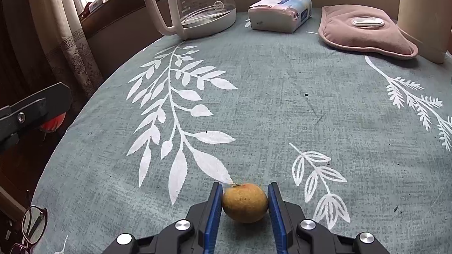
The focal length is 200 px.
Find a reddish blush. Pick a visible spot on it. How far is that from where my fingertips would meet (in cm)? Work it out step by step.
Where the fingertips would meet: pixel (245, 193), depth ~ 12.9 cm
Reddish blush: pixel (245, 202), depth ~ 10.9 cm
Ahead = object depth - fingertip depth = 10.9 - 12.9 = -2.0 cm
Right of the fingertips ~ 0.0 cm
Down from the fingertips ~ 0.0 cm
Distance = sqrt(ahead**2 + right**2 + down**2) = sqrt((-2.0)**2 + 0.0**2 + 0.0**2) = 2.0 cm
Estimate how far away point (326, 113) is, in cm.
17.5
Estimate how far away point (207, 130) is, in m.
0.189
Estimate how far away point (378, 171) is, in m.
0.126
